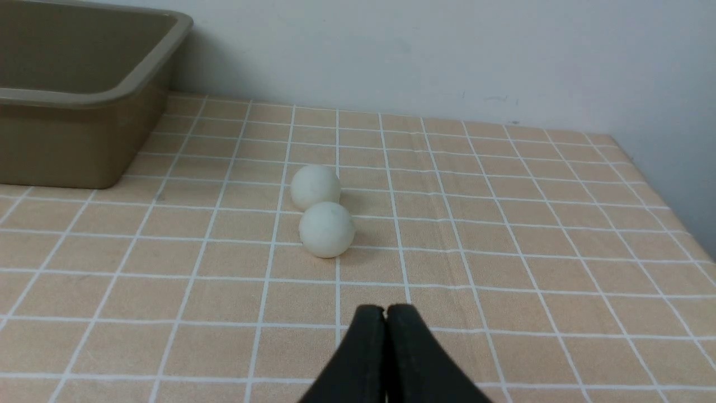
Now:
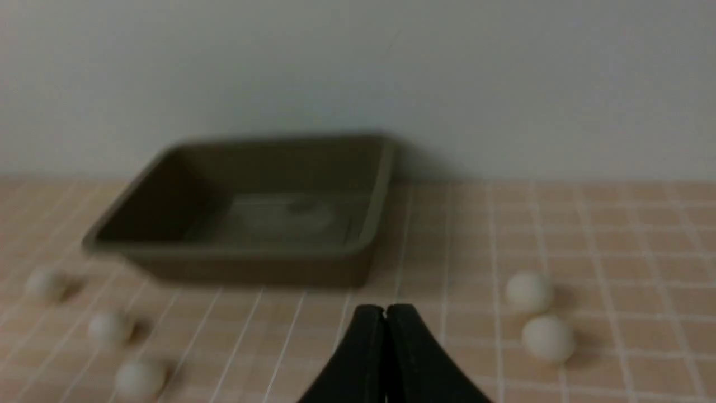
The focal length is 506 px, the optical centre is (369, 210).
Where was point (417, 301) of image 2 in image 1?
[184, 202]
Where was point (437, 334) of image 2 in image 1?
[202, 231]
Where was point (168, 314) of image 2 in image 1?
out of view
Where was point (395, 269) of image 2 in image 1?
[165, 169]
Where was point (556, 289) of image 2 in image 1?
[342, 193]
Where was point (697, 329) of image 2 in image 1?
[474, 231]
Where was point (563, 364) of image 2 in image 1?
[339, 258]
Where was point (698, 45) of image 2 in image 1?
out of view
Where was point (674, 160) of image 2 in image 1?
[467, 98]
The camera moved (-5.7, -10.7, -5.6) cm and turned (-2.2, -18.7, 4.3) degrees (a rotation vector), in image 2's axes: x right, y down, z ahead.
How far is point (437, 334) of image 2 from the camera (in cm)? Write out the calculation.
Match in image 1: (202, 231)
Lens distortion: small
With the camera's turn undone = (202, 231) rotated by (2.2, 18.7, -4.3) degrees = (374, 217)
Disparity in y = 217 - 334 = -117 px
Pixels from centre = 217 - 210 = 7 px
Depth = (focal length * move down - pixels from centre * move ahead) / disparity = (506 * (-10.7) - 7 * (-5.6)) / (-117) = (-5414.2 - (-39.2)) / (-117) = -5375 / (-117) = 45.9 cm
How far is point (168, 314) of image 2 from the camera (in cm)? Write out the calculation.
Match in image 1: out of view, so can't triangulate
Depth: about 53.1 cm
